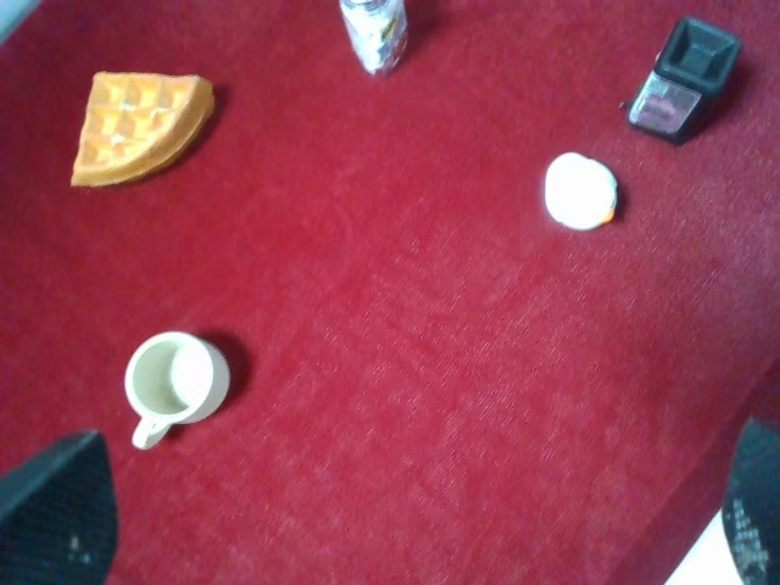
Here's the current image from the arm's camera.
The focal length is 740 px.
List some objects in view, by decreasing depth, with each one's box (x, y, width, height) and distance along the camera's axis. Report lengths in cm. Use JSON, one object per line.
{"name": "waffle piece", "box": [71, 72, 143, 113], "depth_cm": 49.4}
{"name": "white toy cup", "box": [124, 332, 106, 118], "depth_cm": 49.4}
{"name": "clear plastic bottle", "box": [340, 0, 67, 74], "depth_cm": 46.8}
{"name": "white round object", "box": [545, 152, 73, 78], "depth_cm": 46.1}
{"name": "black plastic container", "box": [628, 18, 114, 125], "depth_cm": 42.4}

